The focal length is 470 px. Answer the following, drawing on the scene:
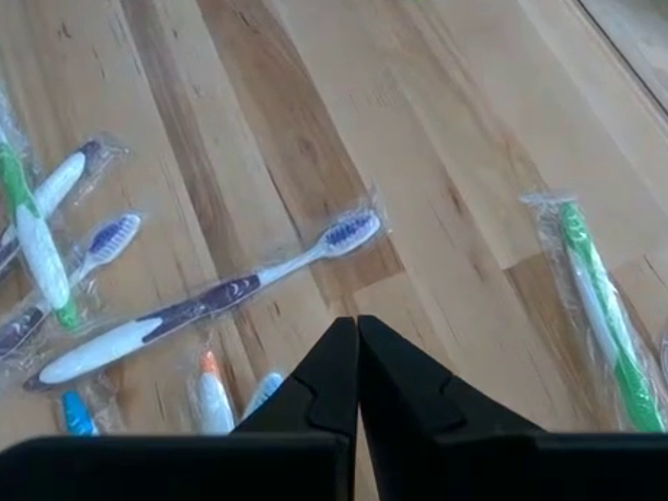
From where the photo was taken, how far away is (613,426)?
21.1cm

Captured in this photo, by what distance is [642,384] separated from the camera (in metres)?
0.203

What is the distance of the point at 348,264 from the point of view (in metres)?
0.235

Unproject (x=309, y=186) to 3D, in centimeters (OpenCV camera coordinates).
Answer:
(-1.3, -3.4, 24.8)

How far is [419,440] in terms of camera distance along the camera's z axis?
0.061 metres

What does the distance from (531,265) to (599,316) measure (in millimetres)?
37

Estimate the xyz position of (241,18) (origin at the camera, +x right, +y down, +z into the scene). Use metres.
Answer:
(-0.057, -0.141, 0.283)

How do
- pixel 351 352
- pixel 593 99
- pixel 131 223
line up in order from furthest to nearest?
pixel 593 99
pixel 131 223
pixel 351 352

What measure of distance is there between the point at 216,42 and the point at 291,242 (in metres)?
0.135

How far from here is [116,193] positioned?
24.7 centimetres

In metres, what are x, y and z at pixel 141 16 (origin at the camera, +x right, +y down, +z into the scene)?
(-0.119, -0.144, 0.284)

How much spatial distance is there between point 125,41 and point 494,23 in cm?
22.1

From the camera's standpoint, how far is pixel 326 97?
0.869ft

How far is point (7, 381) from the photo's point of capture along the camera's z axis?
21.3cm

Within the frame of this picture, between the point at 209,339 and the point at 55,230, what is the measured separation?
0.098m

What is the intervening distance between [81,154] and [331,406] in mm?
243

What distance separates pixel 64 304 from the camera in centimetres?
20.8

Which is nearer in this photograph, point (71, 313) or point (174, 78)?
point (71, 313)

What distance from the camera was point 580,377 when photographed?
0.218 m

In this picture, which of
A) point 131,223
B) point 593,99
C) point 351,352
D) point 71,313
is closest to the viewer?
point 351,352

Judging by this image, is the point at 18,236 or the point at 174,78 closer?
the point at 18,236

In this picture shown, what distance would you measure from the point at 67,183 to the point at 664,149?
31.7 centimetres

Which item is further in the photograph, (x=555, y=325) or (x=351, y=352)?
(x=555, y=325)
